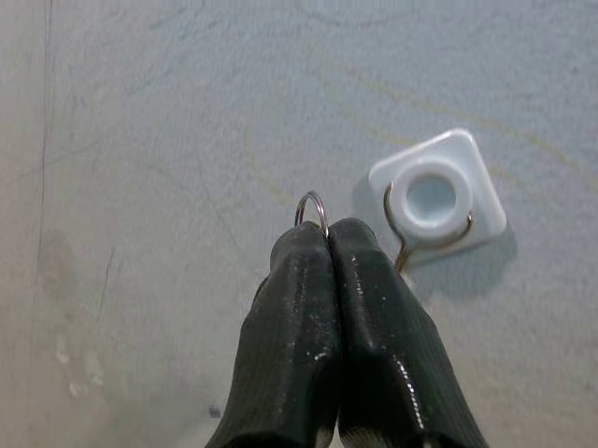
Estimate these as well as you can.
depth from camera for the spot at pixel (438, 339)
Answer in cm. 6.4
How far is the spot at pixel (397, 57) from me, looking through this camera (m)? 0.146
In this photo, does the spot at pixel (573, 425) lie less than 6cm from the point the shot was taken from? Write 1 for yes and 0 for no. 0
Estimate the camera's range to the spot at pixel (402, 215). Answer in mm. 145
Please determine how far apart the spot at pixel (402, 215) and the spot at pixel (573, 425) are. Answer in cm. 9.0
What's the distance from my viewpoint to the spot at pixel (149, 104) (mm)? 215
